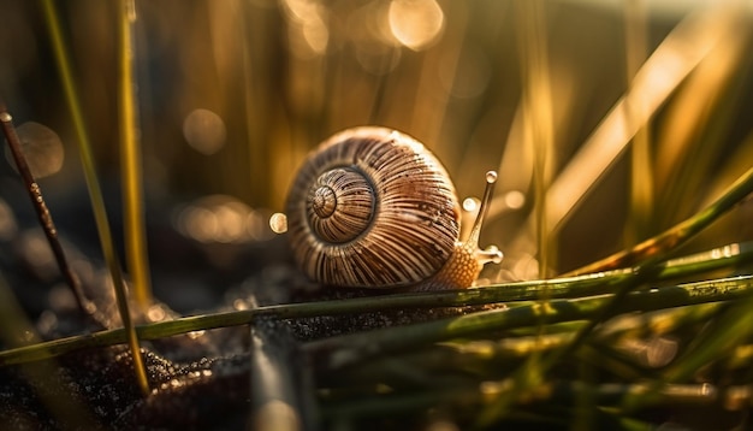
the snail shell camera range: 163 millimeters
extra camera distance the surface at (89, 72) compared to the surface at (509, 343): 85 millimeters
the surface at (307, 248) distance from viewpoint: 169 millimeters
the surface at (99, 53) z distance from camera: 234 millimeters
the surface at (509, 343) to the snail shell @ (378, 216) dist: 27 millimeters
